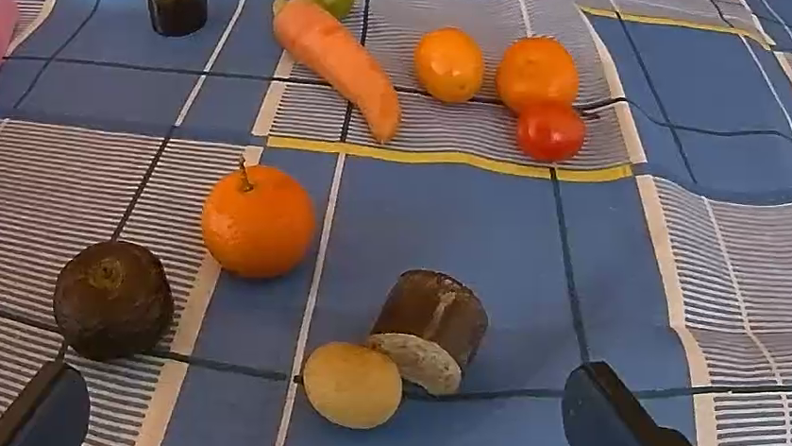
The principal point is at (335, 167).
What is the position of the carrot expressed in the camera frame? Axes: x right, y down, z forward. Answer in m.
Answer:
[-0.008, -0.075, 0.273]
